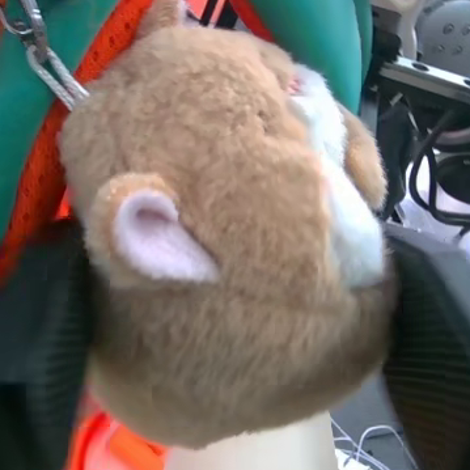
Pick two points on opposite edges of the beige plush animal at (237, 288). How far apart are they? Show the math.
Physical size ~ 6.4 cm
Edges: (206, 29), (255, 431)
Size in the image = sqrt((255 - 206)**2 + (431 - 29)**2) = 405 px
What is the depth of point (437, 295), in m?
0.072
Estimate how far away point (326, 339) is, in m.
0.073
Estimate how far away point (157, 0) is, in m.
0.091
